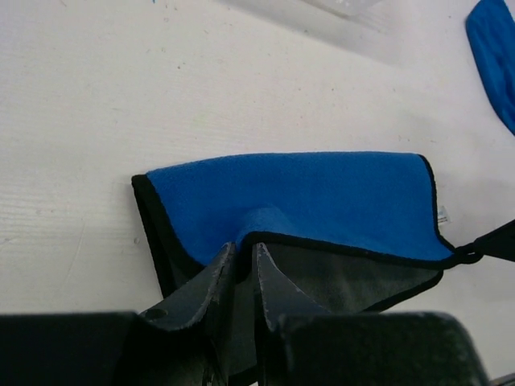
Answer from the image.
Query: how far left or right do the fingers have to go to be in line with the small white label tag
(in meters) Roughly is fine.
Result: 0.22 m to the right.
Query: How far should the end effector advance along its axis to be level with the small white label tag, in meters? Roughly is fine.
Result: 0.14 m.
